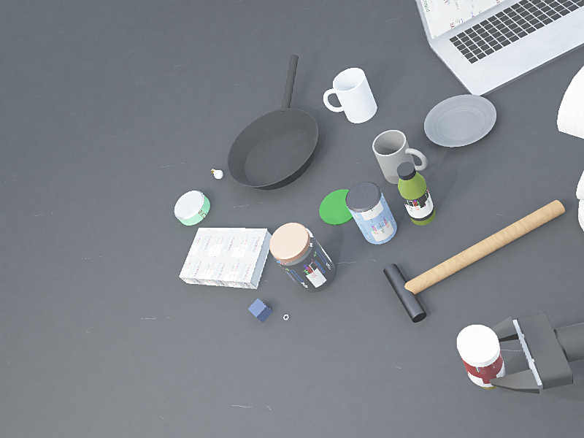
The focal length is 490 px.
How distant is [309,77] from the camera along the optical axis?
1.325 m

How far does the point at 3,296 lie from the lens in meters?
1.350

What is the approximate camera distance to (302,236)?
0.858 meters

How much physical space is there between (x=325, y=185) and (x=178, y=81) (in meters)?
0.767

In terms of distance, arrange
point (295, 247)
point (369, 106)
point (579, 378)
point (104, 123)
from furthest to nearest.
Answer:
point (104, 123) → point (369, 106) → point (295, 247) → point (579, 378)

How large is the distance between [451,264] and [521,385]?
0.855 ft

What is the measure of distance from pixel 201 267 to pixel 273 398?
1.087 feet

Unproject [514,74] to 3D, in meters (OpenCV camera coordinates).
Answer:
(0.463, -0.302, 1.026)

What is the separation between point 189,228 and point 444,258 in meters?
0.609

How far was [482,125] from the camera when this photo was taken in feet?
3.265

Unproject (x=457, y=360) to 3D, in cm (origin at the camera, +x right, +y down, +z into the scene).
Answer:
(26.0, 22.2, 77.5)

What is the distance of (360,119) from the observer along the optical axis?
1141mm

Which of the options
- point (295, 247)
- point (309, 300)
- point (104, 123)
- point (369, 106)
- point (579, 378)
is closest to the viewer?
point (579, 378)

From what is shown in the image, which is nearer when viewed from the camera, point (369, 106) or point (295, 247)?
point (295, 247)

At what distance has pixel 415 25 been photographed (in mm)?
1259

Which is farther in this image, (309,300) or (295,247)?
(309,300)

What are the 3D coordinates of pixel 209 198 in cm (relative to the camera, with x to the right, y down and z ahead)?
(-20.6, -5.0, 122.2)

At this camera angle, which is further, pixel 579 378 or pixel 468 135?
pixel 468 135

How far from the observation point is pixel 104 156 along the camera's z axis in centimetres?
153.0

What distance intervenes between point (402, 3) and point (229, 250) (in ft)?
2.723

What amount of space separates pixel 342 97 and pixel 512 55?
37.0 cm

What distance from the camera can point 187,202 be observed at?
1192mm

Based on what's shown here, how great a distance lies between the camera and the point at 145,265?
1.185m
